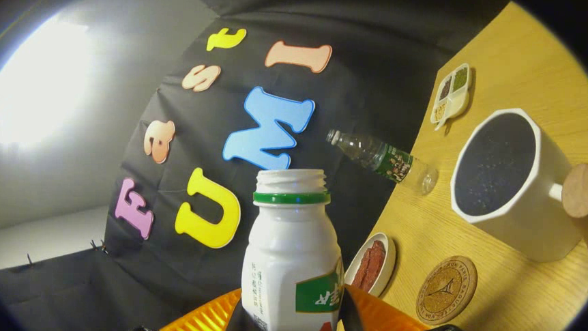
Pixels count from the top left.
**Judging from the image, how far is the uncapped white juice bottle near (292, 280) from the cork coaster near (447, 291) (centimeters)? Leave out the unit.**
17.8

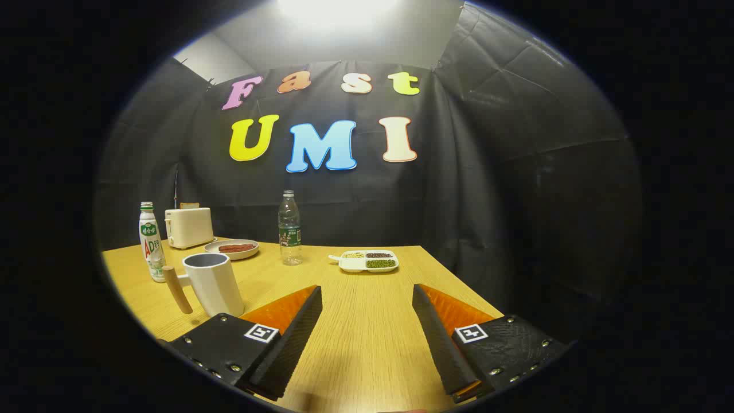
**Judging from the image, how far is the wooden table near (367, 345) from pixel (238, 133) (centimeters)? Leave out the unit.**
119.9

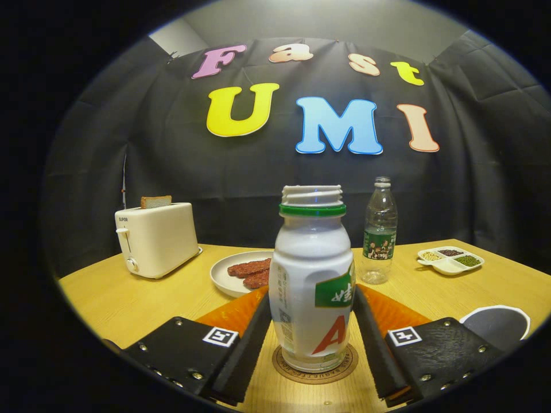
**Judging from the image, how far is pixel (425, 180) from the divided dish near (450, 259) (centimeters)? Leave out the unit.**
45.2

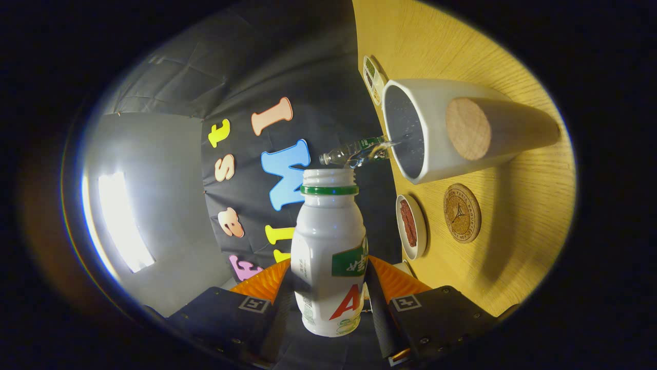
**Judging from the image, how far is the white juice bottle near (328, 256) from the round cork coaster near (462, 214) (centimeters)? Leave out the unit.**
18.4

